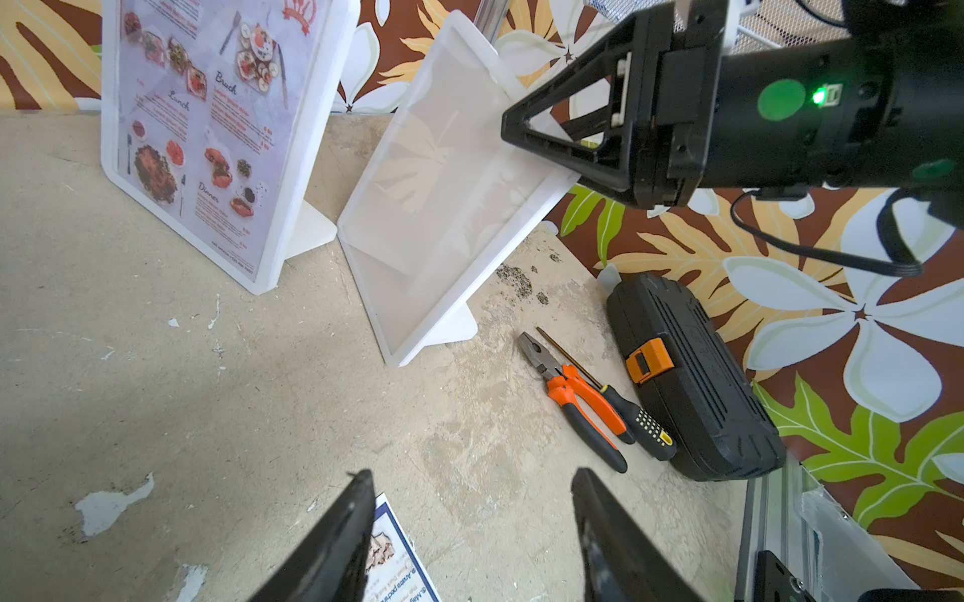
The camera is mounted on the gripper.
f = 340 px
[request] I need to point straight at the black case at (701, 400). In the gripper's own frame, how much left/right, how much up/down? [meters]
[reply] right 0.241, then down 0.171
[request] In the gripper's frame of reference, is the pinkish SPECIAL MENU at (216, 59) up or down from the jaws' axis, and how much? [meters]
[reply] up 0.118
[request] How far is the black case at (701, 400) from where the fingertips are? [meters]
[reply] 0.366
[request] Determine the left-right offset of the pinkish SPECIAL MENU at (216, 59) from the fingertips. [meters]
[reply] left 0.167
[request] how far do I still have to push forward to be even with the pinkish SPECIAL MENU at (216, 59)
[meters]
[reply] 0.193
